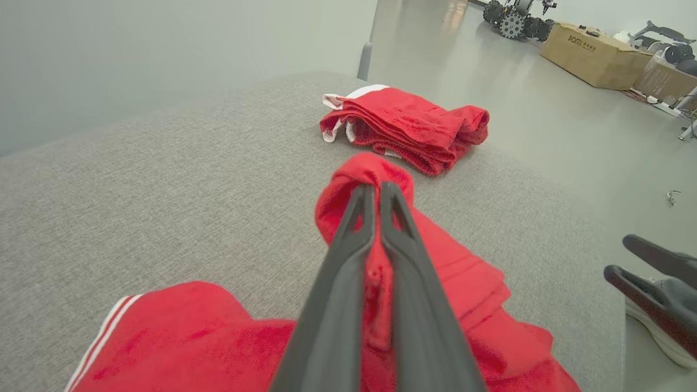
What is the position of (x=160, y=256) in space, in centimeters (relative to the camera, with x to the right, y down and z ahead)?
(-11.9, 3.9, 20.7)

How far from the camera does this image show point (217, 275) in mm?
209

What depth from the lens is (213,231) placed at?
23.3 cm

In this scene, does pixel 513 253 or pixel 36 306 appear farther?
pixel 513 253

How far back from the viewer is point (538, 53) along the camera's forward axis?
232.9 cm

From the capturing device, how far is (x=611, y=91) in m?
2.101

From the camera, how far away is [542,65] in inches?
83.26

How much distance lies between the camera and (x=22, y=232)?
18.7cm

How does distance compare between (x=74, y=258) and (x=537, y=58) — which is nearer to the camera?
(x=74, y=258)

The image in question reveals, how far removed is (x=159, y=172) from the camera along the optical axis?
0.261 metres

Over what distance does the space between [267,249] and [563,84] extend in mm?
2384

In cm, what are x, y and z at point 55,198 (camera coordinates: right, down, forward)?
(-19.2, 0.2, 21.1)

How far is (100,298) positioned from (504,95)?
1.808 metres

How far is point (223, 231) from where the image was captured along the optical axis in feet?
0.771

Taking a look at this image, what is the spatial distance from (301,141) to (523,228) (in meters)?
0.234

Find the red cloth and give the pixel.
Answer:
(464, 276)

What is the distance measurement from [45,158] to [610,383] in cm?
42.4

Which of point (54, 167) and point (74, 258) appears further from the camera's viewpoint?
point (54, 167)

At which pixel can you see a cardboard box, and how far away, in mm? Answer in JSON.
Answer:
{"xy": [589, 54], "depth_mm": 1958}
